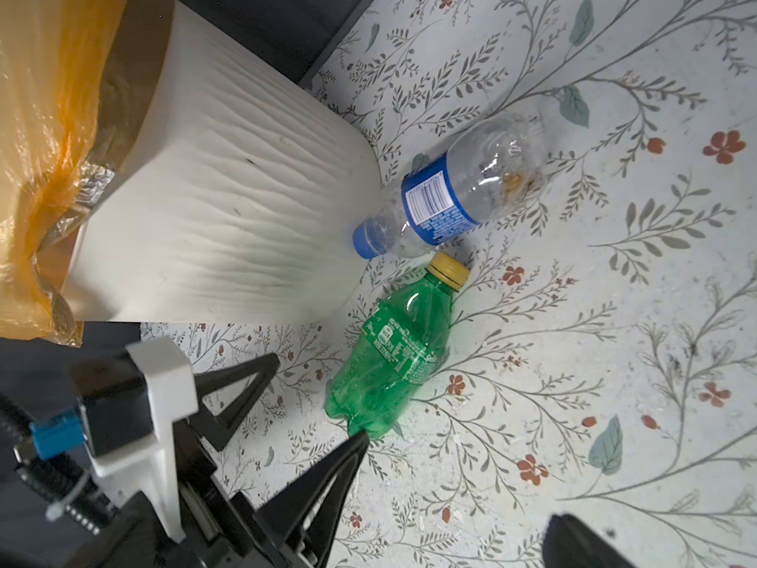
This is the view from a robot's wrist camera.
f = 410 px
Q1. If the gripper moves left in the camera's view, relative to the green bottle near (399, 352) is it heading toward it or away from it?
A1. away from it

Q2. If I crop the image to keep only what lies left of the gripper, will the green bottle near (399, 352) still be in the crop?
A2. no

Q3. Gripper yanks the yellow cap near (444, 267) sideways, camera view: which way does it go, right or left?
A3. left

